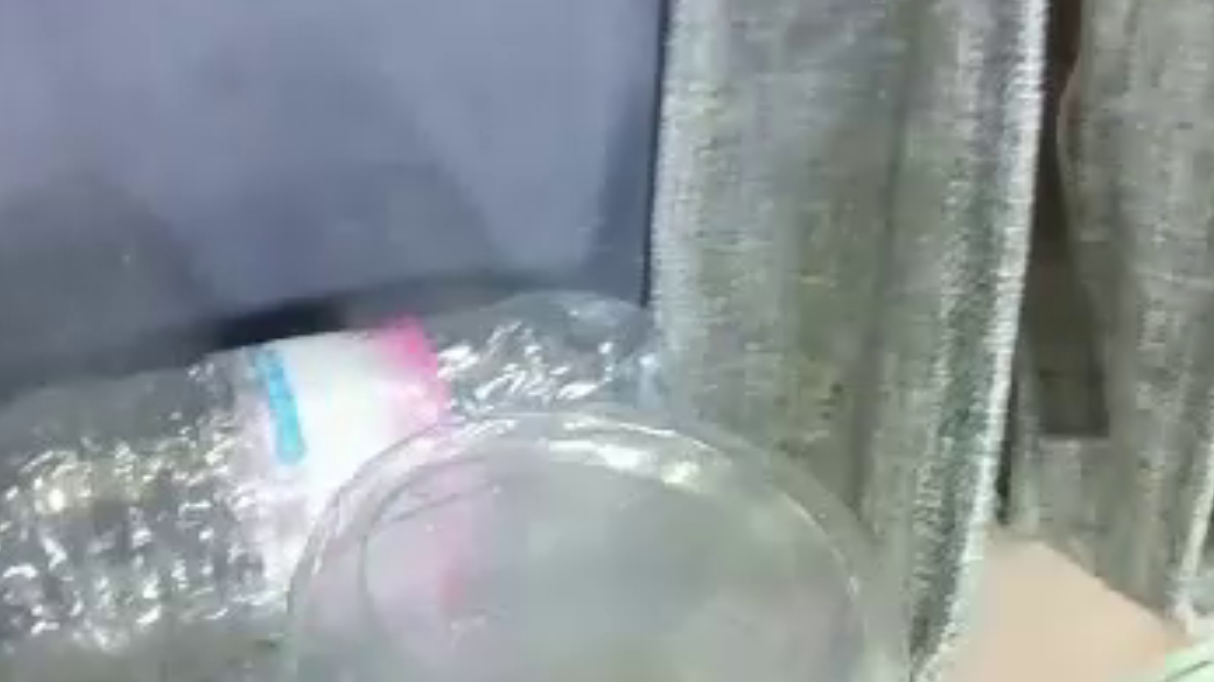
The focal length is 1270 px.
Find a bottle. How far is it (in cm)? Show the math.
Location: (138, 508)
Endpoints: (208, 359), (261, 623)
Span in pixels = √((261 − 208)² + (623 − 359)²) = 269 px
Actual span ≈ 4.8 cm
Distance from the camera = focal length × actual span ÷ span in pixels = 1270 × 4.8 ÷ 269 = 22.7 cm
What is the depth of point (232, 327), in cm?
25.0
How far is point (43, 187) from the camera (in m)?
0.223
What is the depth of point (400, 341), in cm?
23.2
